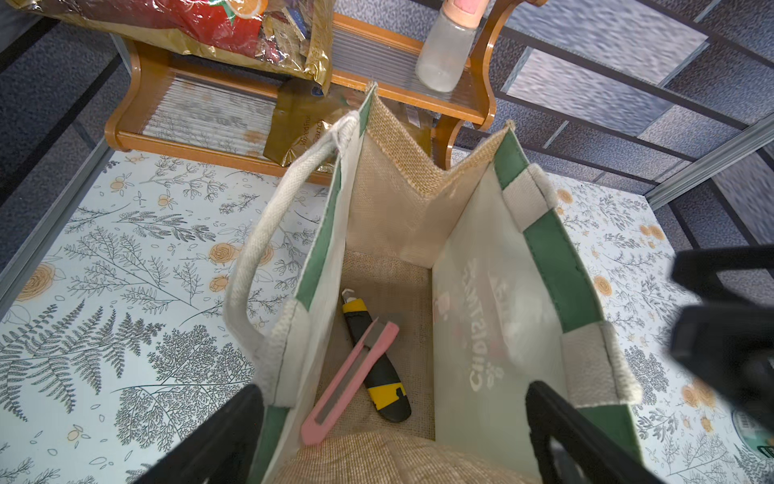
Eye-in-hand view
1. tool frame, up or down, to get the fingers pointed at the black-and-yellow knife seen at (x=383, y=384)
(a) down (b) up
(a) down
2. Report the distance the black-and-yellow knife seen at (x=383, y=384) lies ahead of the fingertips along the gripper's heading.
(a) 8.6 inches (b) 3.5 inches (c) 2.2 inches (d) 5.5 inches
(d) 5.5 inches
